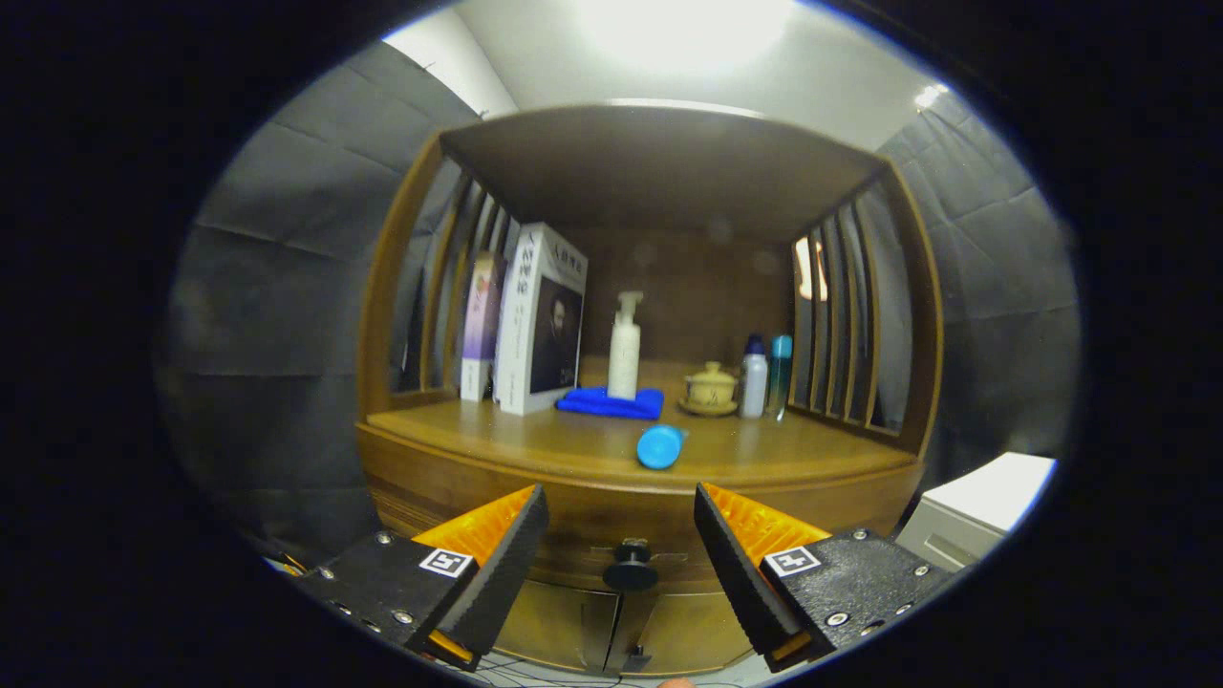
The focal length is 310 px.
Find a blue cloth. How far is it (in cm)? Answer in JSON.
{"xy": [588, 399], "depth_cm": 38.8}
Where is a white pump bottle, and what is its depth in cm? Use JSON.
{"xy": [626, 333], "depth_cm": 43.3}
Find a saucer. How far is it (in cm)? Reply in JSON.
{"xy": [728, 407], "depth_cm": 40.2}
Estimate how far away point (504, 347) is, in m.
0.343
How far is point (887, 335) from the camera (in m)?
0.262
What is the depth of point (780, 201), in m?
0.352
